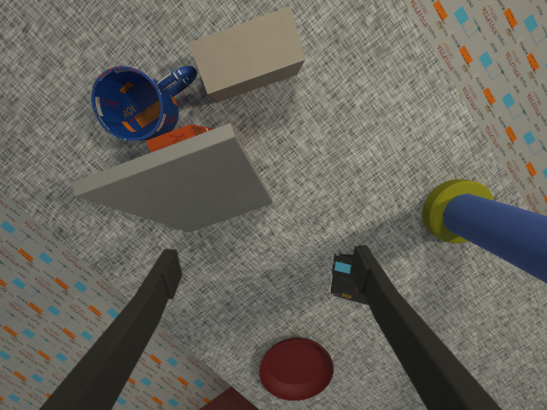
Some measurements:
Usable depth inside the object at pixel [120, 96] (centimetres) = 5.0 cm
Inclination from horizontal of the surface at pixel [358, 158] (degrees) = 0 degrees
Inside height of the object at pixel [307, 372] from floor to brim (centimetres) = 1.9 cm
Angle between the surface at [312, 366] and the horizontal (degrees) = 0 degrees
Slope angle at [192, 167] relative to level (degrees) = 59 degrees
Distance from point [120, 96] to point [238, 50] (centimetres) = 15.7 cm
